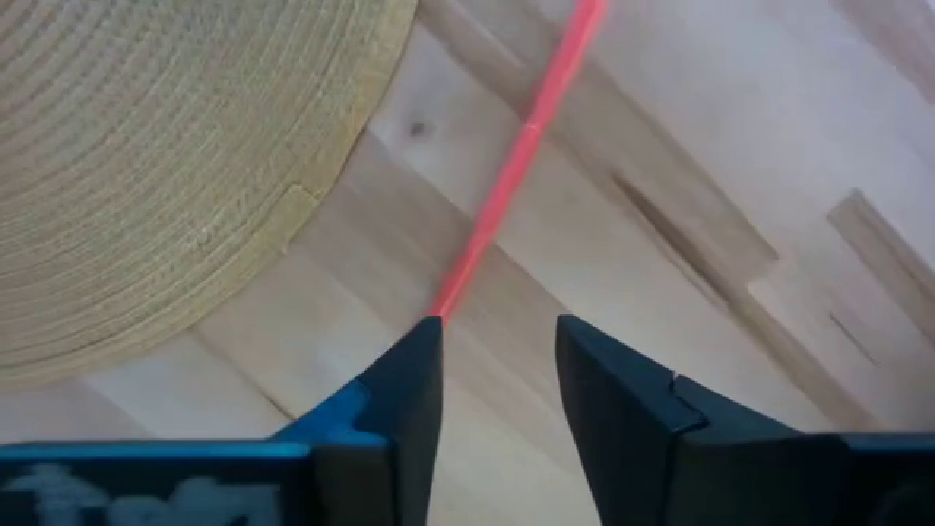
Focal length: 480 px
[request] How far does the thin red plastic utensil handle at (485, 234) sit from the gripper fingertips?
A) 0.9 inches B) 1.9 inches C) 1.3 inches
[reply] B)
